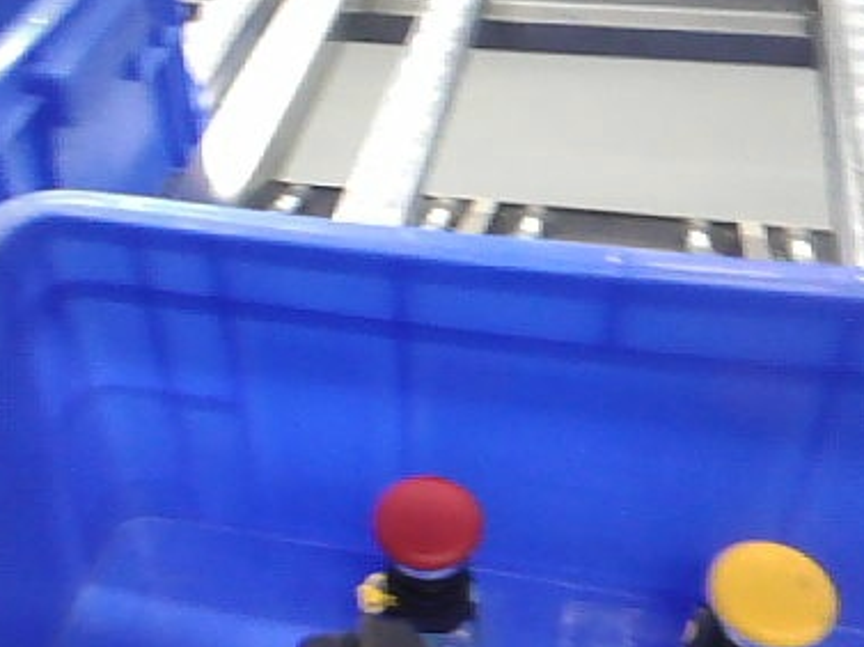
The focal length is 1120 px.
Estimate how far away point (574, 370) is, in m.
0.36
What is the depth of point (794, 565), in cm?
35.0
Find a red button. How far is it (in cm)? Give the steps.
Position in the image: (429, 517)
Edges: (374, 524), (482, 524)
Size in the image = 482 − 374 = 108 px
Physical size ≈ 3.6 cm
Depth = focal length × physical size ÷ size in the image = 1120 × 3.6 ÷ 108 = 37.3 cm
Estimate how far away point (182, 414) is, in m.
0.43
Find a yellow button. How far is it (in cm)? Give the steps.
Position in the image: (771, 593)
Edges: (709, 596), (837, 596)
Size in the image = 837 − 709 = 128 px
Physical size ≈ 3.7 cm
Depth = focal length × physical size ÷ size in the image = 1120 × 3.7 ÷ 128 = 32.4 cm
